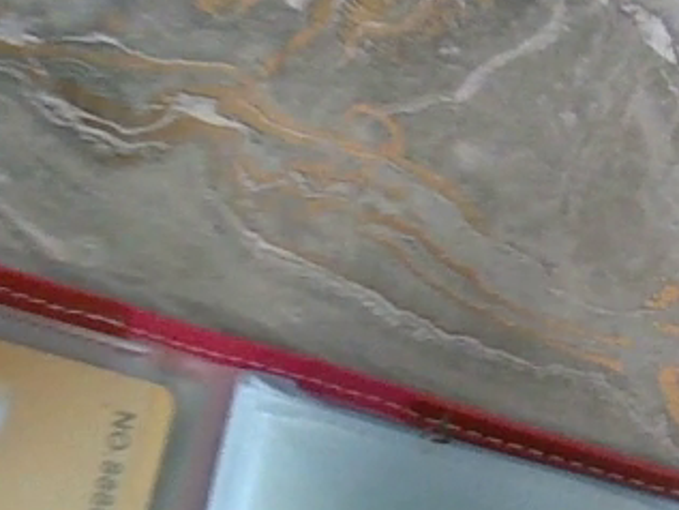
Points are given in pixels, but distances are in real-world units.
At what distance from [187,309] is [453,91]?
0.051m

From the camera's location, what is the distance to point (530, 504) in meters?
0.120

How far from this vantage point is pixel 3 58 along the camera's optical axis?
0.425ft

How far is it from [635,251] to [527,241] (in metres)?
0.016

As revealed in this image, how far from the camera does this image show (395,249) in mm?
122

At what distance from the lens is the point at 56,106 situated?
129 millimetres

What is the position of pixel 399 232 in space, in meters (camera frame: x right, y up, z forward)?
(0.009, 0.003, 0.122)

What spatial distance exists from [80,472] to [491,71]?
0.273ft

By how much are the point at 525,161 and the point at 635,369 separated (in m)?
0.034

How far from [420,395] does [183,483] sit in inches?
1.46

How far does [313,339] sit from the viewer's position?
0.409 ft

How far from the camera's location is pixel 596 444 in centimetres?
11.9

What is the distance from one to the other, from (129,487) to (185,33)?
0.219ft

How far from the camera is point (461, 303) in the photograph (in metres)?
0.121

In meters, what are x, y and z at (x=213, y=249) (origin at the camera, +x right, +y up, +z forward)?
(-0.018, 0.001, 0.126)

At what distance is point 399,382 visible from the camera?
123 millimetres

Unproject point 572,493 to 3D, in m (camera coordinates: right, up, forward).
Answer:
(0.035, -0.035, 0.120)

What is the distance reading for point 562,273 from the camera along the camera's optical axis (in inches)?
4.70
